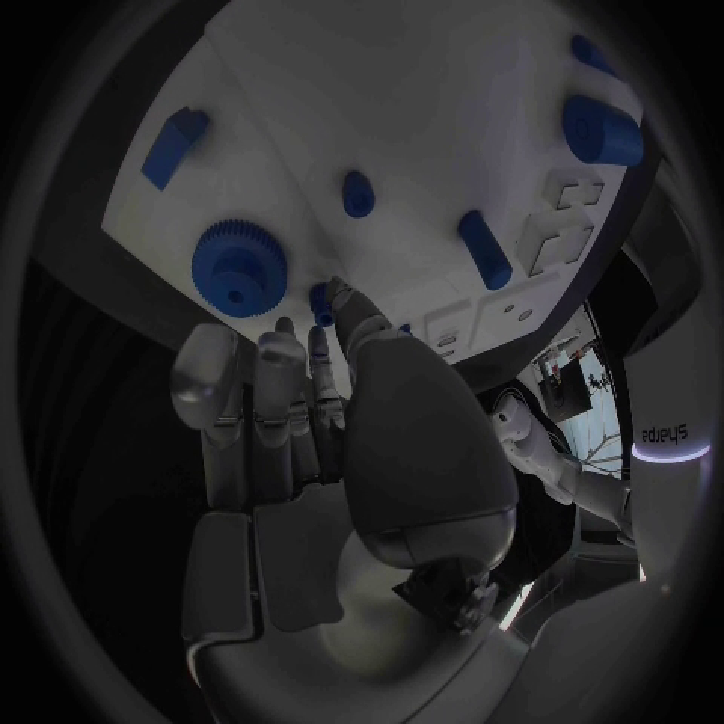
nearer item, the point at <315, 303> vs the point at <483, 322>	point at <315, 303>
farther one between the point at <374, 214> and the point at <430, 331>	point at <430, 331>
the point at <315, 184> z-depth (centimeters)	7.6
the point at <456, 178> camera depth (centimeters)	7.9
